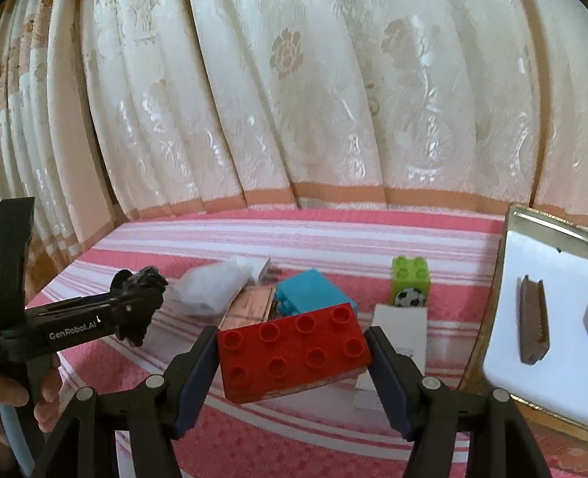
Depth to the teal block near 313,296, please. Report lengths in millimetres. 196 millimetres
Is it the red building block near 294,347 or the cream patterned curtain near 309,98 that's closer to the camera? the red building block
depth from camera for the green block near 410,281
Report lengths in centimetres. 18.6 centimetres
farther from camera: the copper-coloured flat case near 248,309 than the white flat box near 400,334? yes
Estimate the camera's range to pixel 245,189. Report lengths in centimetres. 45.2 centimetres
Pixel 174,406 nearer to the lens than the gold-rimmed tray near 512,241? yes
